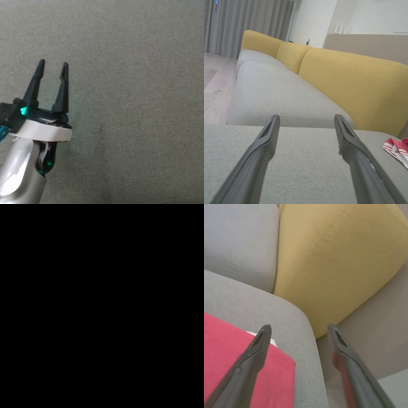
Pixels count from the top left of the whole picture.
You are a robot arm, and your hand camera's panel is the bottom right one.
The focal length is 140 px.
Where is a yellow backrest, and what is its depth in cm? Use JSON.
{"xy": [336, 260], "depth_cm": 37.2}
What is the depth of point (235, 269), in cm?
41.7
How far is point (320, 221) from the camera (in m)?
0.352
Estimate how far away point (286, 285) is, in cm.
46.2
